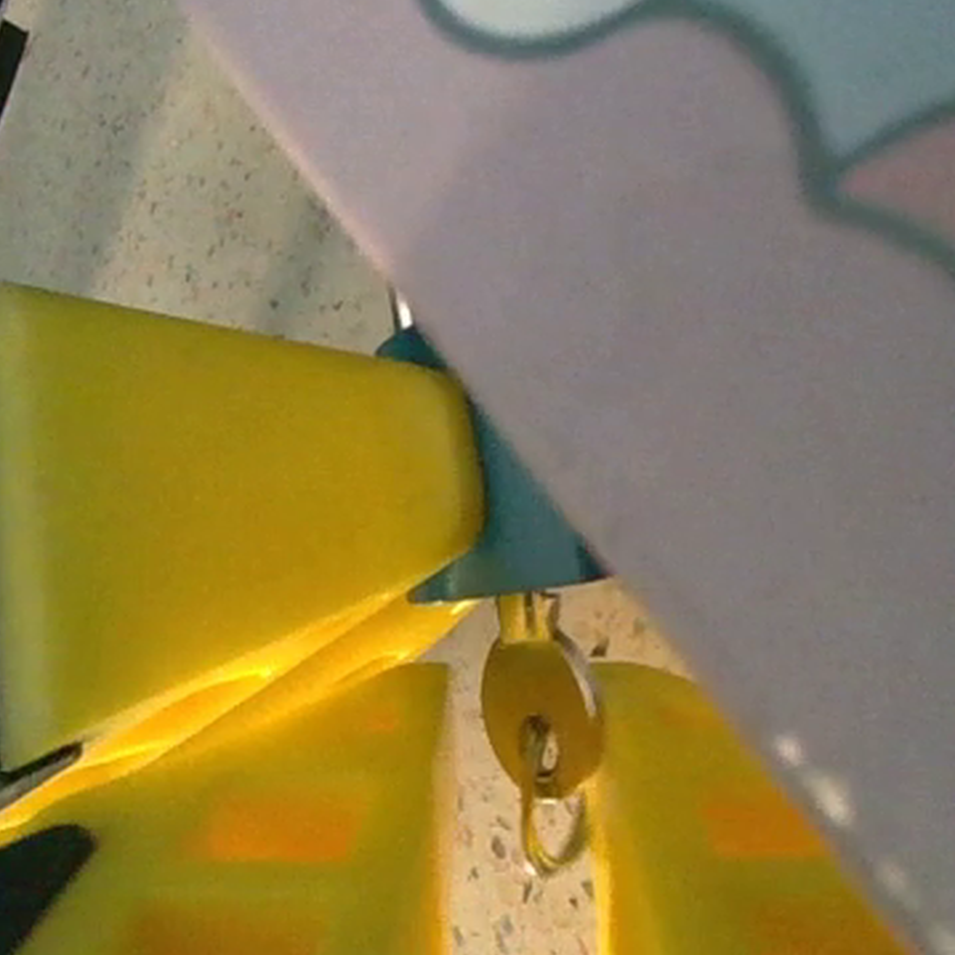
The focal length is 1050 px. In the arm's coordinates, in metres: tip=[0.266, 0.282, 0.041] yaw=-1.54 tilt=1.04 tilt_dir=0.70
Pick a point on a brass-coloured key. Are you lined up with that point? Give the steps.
Brass-coloured key: at (536, 703)
Where the gripper would land if lowered vertically: (519, 716)
Error right in the image: about -0.001 m
Error up in the image: about 0.001 m
Image right, in the arm's axes = (cos(yaw), sin(yaw)) = (cos(-1.54), sin(-1.54)) = (0.031, -1.000)
Image up, in the arm's axes = (-sin(yaw), cos(yaw)) = (1.000, 0.031)
Move = error right * image right + error up * image up = -0.001 * (0.031, -1.000) + 0.001 * (1.000, 0.031) = (0.001, 0.001) m
Goal = tip + move = (0.266, 0.282) + (0.001, 0.001) = (0.267, 0.283) m
Length of the move = sqrt(0.001^2 + 0.001^2) = 0.001 m
Lined up (within 0.02 m)? 0.001 < 0.02, so yes
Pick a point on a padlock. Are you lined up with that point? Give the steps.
Padlock: at (514, 538)
Where the gripper would land if lowered vertically: (519, 716)
Error right in the image: about 0.005 m
Error up in the image: about 0.015 m
Image right, in the arm's axes = (cos(yaw), sin(yaw)) = (cos(-1.54), sin(-1.54)) = (0.031, -1.000)
Image up, in the arm's axes = (-sin(yaw), cos(yaw)) = (1.000, 0.031)
Move = error right * image right + error up * image up = 0.005 * (0.031, -1.000) + 0.015 * (1.000, 0.031) = (0.015, -0.005) m
Goal = tip + move = (0.266, 0.282) + (0.015, -0.005) = (0.281, 0.277) m
Length of the move = sqrt(0.015^2 + (-0.005)^2) = 0.016 m
Lined up (within 0.02 m)? 0.016 < 0.02, so yes
